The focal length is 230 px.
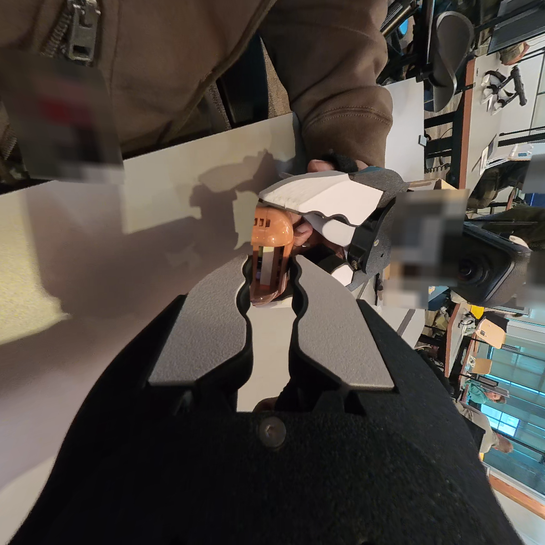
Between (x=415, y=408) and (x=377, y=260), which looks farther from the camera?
(x=377, y=260)

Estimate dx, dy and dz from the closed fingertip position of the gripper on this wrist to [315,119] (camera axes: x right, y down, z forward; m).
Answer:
(0.048, -0.158, 0.104)

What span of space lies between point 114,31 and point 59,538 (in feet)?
0.606

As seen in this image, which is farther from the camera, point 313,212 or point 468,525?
point 313,212

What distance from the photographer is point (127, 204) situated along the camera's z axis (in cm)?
16.9

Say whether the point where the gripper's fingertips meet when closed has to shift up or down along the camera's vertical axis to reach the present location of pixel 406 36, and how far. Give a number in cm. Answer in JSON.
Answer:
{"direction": "up", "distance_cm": 43.8}

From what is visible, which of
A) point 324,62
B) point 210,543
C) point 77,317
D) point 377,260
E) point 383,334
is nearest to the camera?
point 210,543

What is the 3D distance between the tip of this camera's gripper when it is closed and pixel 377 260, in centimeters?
10.8

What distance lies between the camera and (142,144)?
175 millimetres

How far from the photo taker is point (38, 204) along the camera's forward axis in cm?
13.8

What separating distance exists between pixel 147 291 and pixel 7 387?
0.094 metres

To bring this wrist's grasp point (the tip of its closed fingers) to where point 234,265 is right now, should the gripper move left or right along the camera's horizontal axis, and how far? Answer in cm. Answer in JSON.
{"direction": "left", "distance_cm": 1.8}

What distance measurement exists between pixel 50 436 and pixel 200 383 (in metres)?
0.184

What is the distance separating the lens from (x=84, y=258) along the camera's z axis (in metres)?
0.157

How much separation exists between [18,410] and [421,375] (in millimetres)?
227

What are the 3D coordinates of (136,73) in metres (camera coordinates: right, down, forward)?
(-0.081, -0.119, 0.136)

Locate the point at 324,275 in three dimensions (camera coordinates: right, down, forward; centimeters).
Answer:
(2.5, 0.2, 10.9)

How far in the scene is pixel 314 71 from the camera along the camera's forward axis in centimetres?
24.0

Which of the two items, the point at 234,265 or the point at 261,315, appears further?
the point at 261,315

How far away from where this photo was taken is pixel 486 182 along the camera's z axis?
2766 mm

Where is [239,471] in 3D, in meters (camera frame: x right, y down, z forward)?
(-0.006, 0.038, 0.044)

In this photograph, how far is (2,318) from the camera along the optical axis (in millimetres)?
135

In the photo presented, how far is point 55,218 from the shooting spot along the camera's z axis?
5.67 inches

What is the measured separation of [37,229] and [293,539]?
0.192m

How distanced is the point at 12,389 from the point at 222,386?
0.169m

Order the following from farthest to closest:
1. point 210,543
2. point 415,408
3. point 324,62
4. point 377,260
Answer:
point 324,62
point 377,260
point 415,408
point 210,543

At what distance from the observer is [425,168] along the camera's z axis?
1653 mm
